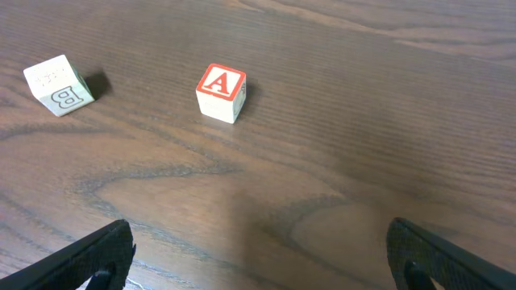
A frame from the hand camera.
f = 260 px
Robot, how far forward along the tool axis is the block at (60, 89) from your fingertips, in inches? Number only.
4.7
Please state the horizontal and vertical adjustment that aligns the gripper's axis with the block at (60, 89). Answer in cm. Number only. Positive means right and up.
(-14.6, 2.8)
